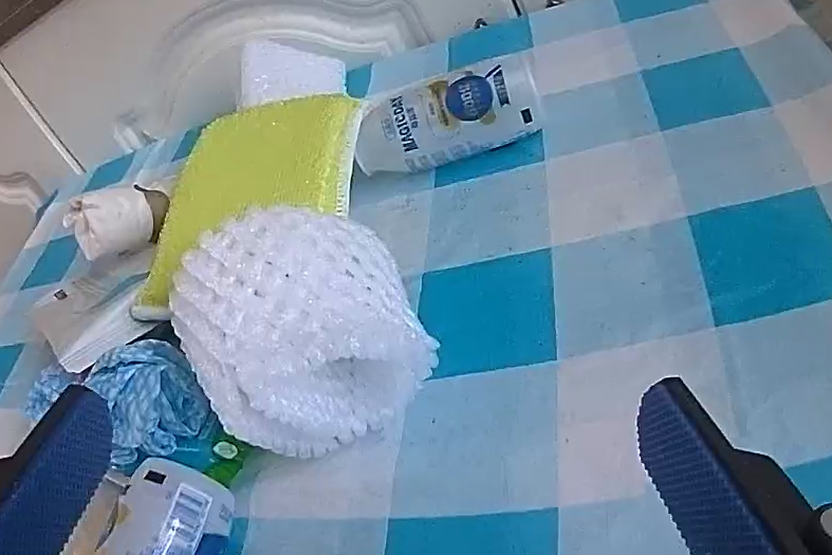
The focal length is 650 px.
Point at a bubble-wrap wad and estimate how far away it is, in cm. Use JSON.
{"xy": [307, 349], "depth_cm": 18.9}
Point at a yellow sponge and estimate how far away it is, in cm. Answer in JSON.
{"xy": [271, 153], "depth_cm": 29.5}
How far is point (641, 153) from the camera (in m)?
0.271
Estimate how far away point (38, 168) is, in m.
0.567
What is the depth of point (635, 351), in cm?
20.4
